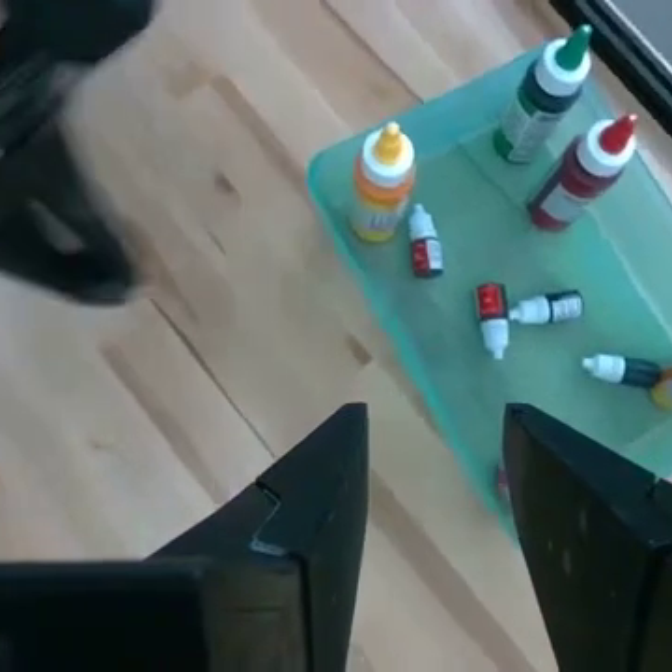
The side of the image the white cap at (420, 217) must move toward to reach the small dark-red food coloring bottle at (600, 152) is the right.
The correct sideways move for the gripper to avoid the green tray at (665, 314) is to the left.
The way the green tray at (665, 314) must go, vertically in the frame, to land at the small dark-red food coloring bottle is up.
